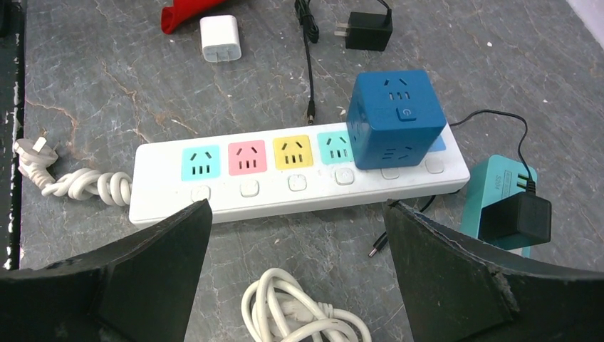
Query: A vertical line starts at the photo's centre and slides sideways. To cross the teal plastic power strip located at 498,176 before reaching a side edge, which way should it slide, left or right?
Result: right
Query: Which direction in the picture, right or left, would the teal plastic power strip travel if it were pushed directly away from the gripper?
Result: right
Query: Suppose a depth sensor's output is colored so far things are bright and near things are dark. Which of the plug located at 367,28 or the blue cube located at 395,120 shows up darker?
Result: the blue cube
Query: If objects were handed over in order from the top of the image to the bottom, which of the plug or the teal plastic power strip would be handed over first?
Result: the plug
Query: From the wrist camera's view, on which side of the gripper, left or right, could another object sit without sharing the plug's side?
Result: left
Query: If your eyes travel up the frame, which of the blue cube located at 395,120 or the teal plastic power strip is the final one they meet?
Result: the blue cube
